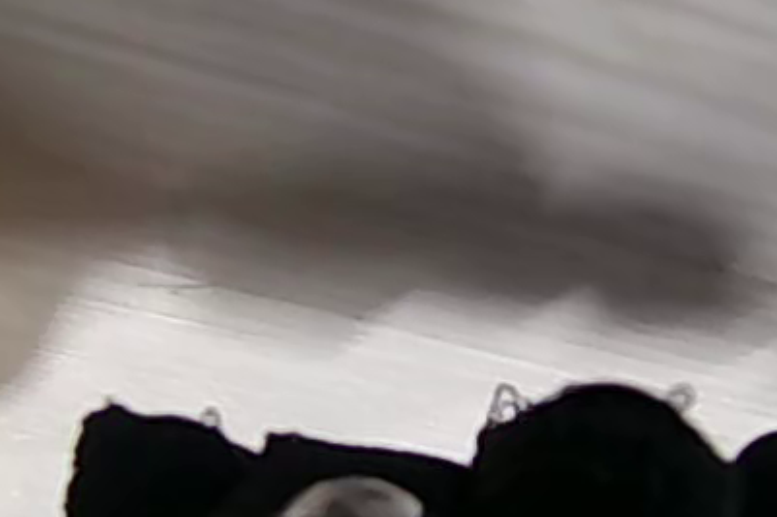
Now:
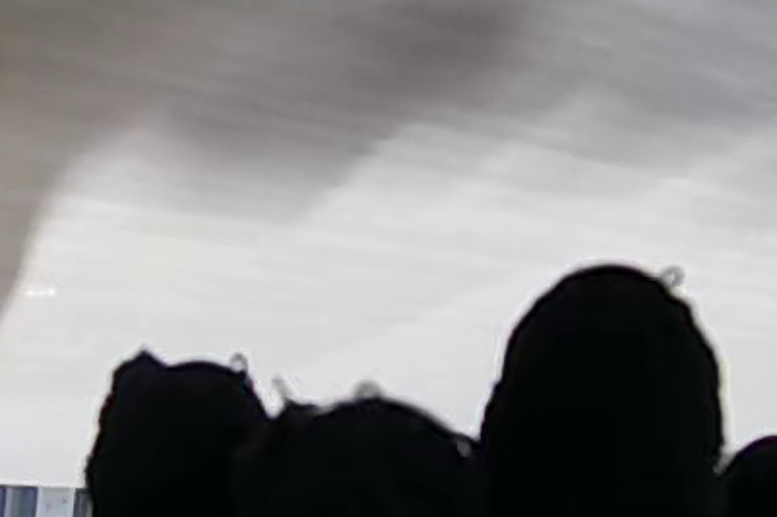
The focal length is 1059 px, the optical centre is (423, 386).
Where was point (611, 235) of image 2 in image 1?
out of view
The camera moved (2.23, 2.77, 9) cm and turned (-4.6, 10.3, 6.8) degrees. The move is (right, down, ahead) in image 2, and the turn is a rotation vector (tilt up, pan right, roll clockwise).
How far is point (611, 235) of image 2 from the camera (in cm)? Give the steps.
Same point in image 1: out of view, so can't triangulate
Depth by eye ≈ 13.4 cm
